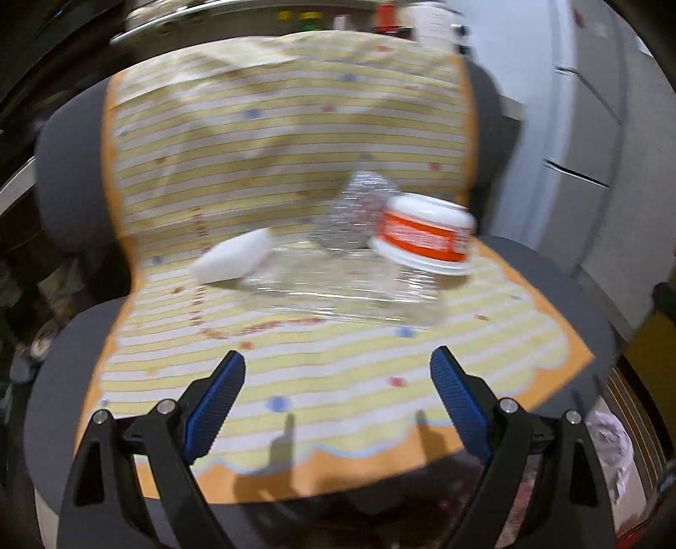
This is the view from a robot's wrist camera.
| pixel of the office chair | (x=561, y=296) |
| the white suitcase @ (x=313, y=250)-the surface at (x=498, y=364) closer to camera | No white suitcase visible. |
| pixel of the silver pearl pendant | No silver pearl pendant in view. |
